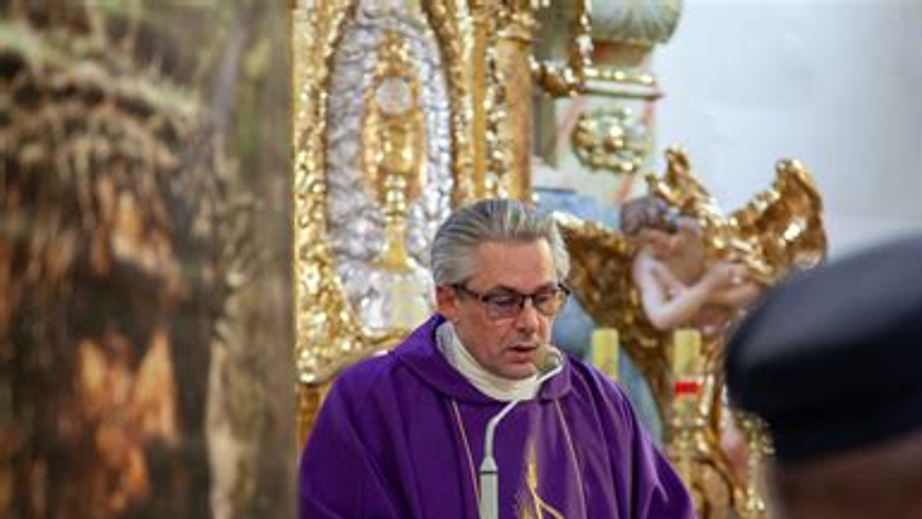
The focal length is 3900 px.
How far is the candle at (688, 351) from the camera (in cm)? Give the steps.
Endpoints: (685, 328), (688, 379)
Real size ≈ 18.8 cm
Size in pixels = √((688 − 685)² + (379 − 328)²) = 51 px
Depth = focal length × real size ÷ size in pixels = 3900 × 18.8 ÷ 51 = 1437.6 cm
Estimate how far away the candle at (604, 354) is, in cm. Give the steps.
Endpoints: (614, 328), (614, 381)
Real size ≈ 17.8 cm
Size in pixels = 381 − 328 = 53 px
Depth = focal length × real size ÷ size in pixels = 3900 × 17.8 ÷ 53 = 1309.8 cm
